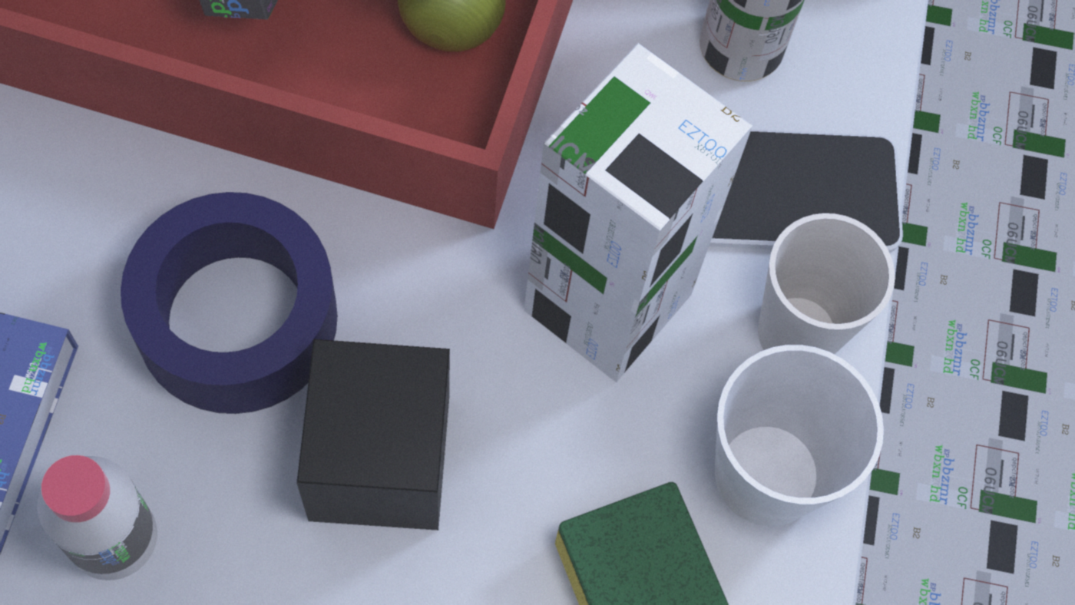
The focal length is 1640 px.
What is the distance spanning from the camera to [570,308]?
2.892 feet

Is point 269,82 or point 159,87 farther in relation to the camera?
point 269,82

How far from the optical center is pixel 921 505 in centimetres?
186.0

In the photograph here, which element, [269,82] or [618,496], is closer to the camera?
[618,496]

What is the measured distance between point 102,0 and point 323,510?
0.358m

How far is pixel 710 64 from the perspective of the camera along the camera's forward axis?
996 millimetres

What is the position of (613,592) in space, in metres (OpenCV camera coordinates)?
(0.039, 0.149, 0.839)

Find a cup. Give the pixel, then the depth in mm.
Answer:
[824,283], 923 mm

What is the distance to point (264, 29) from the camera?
99.4cm

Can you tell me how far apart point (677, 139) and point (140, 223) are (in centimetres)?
35.3

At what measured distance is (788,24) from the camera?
0.947 m

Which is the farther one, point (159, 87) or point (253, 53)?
point (253, 53)

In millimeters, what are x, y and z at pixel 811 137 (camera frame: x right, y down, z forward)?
(164, -99, 979)

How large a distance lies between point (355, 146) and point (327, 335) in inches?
4.20

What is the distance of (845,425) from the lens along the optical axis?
0.861 metres

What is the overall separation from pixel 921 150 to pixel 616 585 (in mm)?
1316

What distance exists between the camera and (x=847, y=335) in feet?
2.822

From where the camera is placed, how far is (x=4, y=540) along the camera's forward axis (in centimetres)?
86.9

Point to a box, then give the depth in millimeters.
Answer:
(629, 209), 738 millimeters
